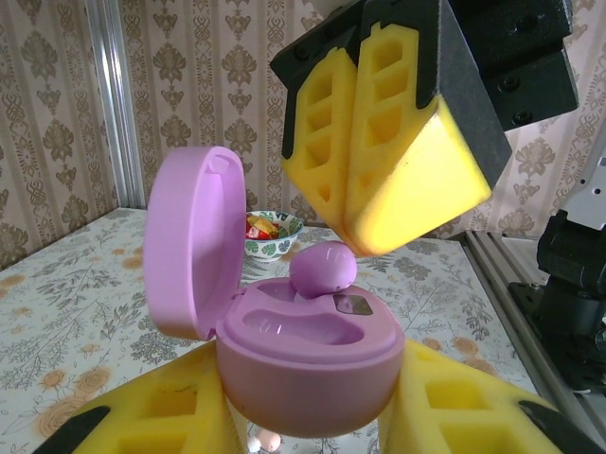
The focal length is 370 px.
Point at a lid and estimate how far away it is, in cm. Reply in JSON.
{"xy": [189, 246], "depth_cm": 5.9}
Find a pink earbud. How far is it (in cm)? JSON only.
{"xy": [322, 267], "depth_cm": 9.4}
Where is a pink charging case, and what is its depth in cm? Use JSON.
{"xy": [313, 350], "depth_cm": 6.2}
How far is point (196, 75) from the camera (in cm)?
71.7
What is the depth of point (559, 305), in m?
0.432
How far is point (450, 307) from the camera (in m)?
0.496
